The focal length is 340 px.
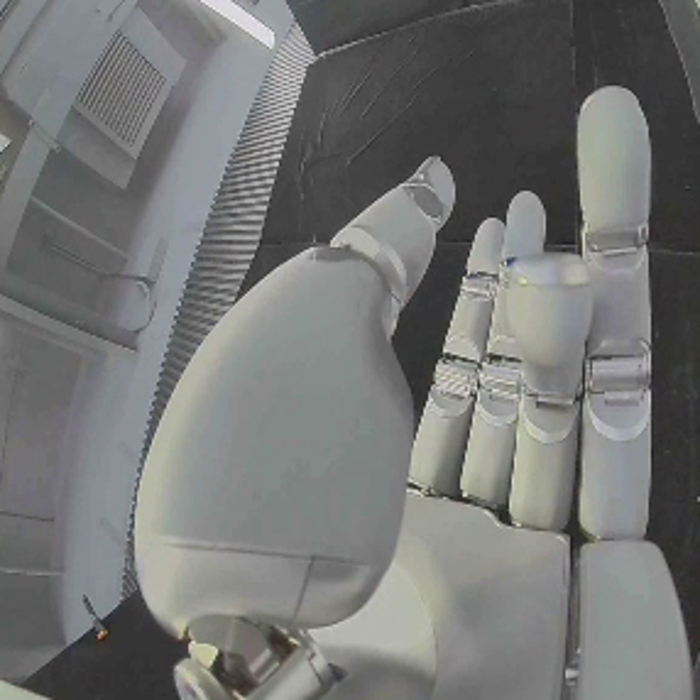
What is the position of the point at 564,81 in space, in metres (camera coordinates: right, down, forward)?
(0.581, -0.589, 0.667)

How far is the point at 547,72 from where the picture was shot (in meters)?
0.697

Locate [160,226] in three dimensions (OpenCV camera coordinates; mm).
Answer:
(-1003, -486, 1552)

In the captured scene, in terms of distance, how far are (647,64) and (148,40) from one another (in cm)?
224.4

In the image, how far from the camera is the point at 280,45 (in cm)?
146.5

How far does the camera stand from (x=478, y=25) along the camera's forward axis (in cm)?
84.0

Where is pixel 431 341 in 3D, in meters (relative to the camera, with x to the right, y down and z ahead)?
(0.187, -0.015, 0.747)

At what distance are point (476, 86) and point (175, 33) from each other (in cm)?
191.9

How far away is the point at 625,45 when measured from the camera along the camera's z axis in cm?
57.2

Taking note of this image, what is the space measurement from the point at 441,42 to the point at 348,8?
40.6 centimetres

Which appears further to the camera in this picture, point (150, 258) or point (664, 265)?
point (150, 258)

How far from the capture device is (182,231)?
1.481 m

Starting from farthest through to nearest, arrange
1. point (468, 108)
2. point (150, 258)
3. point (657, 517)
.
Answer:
point (150, 258) → point (468, 108) → point (657, 517)

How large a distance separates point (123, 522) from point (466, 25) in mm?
2146

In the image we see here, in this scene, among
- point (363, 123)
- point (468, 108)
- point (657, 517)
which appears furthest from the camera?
point (363, 123)

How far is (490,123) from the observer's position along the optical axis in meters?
0.767

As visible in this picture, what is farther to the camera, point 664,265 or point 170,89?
point 170,89

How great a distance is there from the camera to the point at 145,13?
4.408ft

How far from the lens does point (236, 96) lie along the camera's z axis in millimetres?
1569

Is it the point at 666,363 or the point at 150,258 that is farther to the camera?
the point at 150,258

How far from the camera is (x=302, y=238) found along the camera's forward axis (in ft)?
3.394

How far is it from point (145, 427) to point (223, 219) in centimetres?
79.7

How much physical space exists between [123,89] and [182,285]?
948 mm
